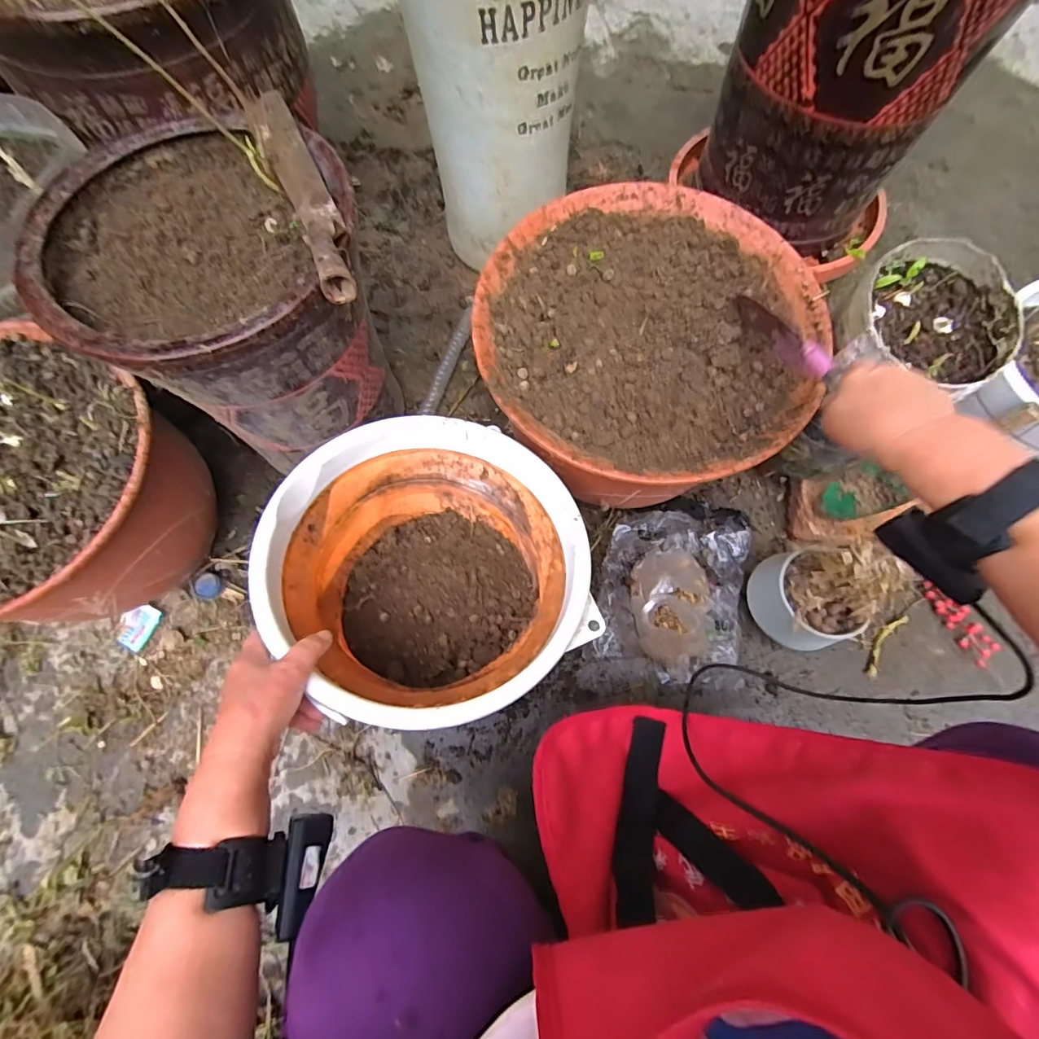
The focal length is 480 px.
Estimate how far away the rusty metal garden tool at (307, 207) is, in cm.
43.1
